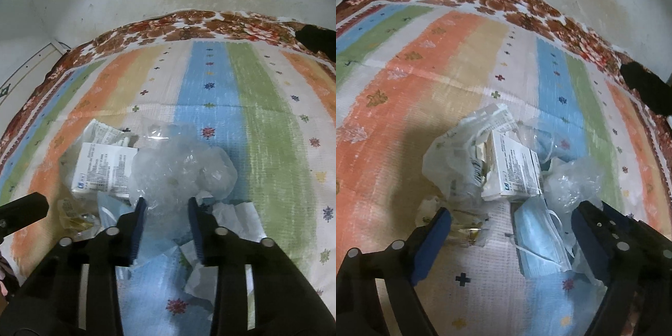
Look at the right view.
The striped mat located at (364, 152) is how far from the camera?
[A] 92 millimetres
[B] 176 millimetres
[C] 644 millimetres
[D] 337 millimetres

B

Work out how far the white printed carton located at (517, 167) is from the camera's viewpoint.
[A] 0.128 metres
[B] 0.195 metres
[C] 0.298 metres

B

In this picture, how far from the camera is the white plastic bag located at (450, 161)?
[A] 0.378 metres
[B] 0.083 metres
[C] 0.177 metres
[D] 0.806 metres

C

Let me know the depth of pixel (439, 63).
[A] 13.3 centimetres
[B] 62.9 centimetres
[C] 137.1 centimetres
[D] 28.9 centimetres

D

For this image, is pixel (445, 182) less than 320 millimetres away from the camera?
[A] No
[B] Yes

B

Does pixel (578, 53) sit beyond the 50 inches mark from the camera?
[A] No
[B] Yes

A

